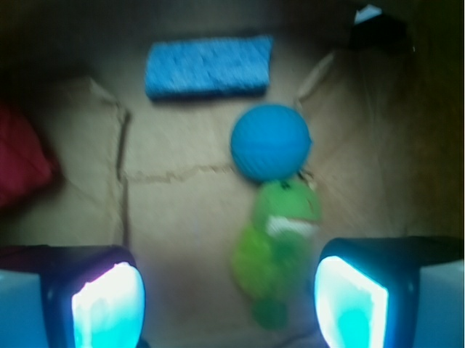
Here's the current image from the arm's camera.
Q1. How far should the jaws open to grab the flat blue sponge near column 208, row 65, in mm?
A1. 30 millimetres

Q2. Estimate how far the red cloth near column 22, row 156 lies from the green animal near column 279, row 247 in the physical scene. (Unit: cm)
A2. 12.0 centimetres

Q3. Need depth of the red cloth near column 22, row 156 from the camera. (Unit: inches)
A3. 3.9 inches

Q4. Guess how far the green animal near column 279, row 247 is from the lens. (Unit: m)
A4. 0.104 metres

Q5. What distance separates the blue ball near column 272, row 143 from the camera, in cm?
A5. 10.5 centimetres

